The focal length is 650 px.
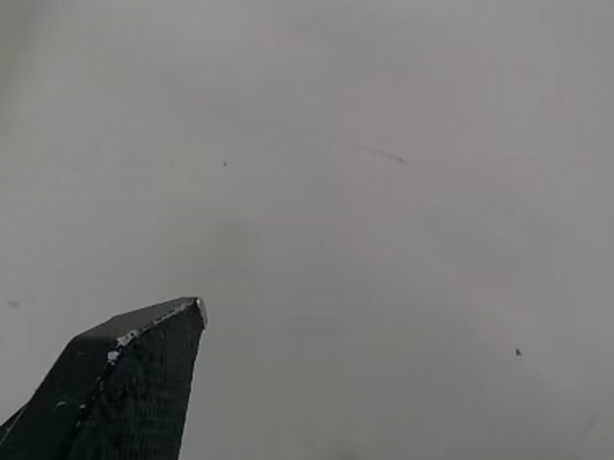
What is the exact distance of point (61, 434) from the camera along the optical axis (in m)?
0.062

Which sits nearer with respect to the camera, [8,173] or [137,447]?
[137,447]

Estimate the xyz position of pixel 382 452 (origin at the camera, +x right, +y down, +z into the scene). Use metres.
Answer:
(0.016, 0.048, 0.135)

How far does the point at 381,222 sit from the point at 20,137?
3.42 inches

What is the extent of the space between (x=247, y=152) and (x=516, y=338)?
0.081m

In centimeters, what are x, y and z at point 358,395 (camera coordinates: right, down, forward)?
(1.1, 3.7, 14.0)

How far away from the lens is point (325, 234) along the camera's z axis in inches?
6.25

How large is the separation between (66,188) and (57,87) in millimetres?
29

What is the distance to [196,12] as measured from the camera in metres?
0.185

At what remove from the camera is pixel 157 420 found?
3.16 inches

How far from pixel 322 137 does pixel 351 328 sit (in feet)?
0.177

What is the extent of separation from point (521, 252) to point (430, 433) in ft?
0.187

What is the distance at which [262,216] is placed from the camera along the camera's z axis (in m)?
0.157

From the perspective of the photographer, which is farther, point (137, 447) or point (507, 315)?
point (507, 315)

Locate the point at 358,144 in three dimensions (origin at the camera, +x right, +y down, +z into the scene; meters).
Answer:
(0.014, -0.023, 0.175)

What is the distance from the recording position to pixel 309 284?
0.494ft

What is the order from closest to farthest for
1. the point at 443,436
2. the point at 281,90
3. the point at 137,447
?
the point at 137,447, the point at 443,436, the point at 281,90

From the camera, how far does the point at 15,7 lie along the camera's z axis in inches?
6.83

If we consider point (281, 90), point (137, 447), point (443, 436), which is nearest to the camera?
point (137, 447)

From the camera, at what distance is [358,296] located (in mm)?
152

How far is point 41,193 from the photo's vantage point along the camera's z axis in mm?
150

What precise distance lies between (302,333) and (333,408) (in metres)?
0.018
